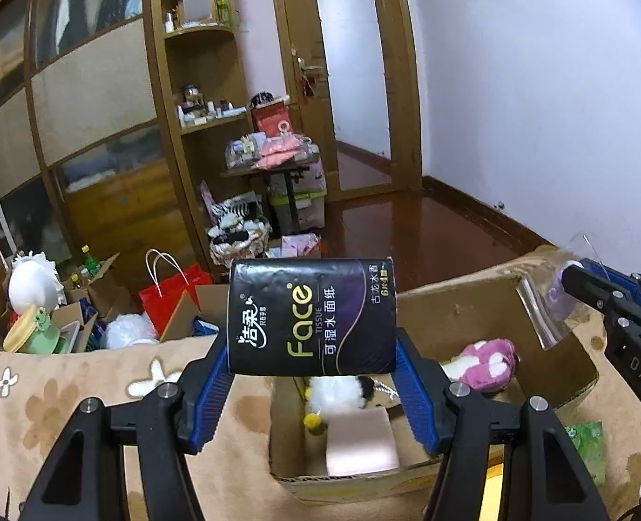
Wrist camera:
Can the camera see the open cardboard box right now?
Yep

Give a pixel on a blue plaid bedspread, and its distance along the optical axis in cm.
I don't see any blue plaid bedspread in this image.

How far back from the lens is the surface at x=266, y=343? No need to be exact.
Depth: 10 centimeters.

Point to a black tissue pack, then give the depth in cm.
x=313, y=316, 10 centimeters

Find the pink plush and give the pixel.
x=487, y=362

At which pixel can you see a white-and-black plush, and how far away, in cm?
x=340, y=390, 23 centimeters

